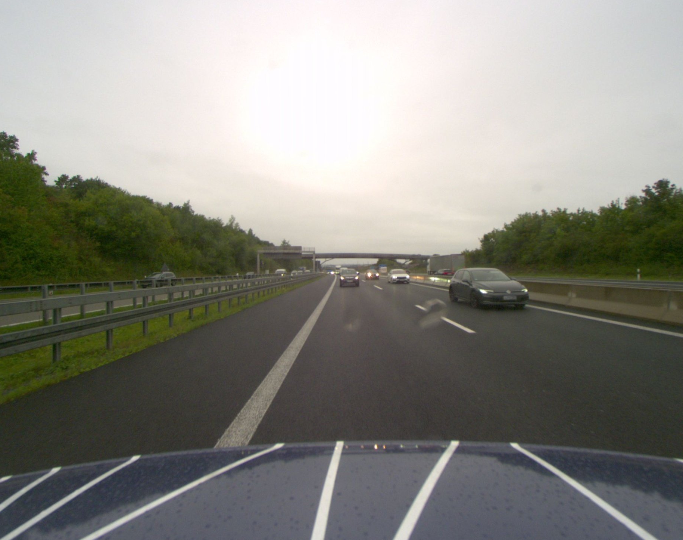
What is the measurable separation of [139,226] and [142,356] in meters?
45.9

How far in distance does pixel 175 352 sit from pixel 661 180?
167ft

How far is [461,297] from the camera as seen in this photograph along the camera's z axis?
13.2 m

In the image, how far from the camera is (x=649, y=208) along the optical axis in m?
37.9

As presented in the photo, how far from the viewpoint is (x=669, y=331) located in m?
7.94

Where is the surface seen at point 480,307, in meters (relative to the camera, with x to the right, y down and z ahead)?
(5.39, 1.46, 13.18)

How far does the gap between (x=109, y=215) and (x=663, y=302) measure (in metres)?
50.8

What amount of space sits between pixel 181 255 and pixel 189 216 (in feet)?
57.5

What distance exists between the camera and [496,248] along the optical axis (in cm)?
7184

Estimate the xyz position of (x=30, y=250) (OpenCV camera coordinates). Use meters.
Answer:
(-28.10, -1.76, 30.65)

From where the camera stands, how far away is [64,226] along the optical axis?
3814 cm

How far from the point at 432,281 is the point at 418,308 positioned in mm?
17333

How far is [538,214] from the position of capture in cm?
5889

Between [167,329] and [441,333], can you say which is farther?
[167,329]

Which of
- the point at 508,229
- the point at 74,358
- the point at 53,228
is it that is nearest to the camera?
the point at 74,358

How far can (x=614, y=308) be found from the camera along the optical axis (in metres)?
9.89

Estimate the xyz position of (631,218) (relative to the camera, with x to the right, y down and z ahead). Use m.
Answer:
(34.40, -6.05, 40.44)

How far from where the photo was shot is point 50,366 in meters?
6.35

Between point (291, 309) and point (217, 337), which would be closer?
point (217, 337)

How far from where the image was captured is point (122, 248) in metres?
42.5

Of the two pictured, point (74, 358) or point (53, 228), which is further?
point (53, 228)

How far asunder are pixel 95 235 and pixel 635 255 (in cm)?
6455

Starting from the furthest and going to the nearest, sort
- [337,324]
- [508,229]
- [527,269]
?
[508,229], [527,269], [337,324]
